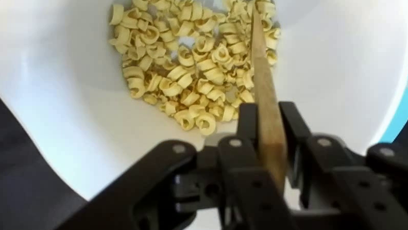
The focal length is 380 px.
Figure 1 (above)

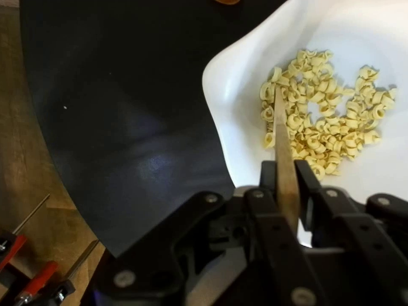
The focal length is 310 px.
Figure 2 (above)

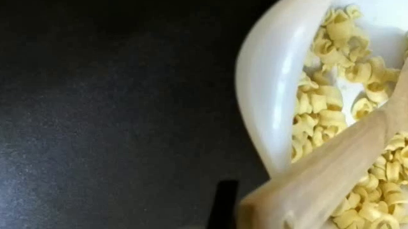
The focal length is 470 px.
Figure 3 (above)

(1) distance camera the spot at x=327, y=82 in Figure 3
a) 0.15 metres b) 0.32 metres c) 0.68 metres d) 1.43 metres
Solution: b)
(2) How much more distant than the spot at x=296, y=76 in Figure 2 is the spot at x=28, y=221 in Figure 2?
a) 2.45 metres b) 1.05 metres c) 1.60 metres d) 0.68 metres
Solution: b)
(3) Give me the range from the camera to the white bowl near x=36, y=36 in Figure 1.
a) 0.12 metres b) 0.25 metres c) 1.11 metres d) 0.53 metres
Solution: b)
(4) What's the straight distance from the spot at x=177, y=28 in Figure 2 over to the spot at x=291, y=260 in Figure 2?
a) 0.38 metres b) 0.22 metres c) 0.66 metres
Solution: a)
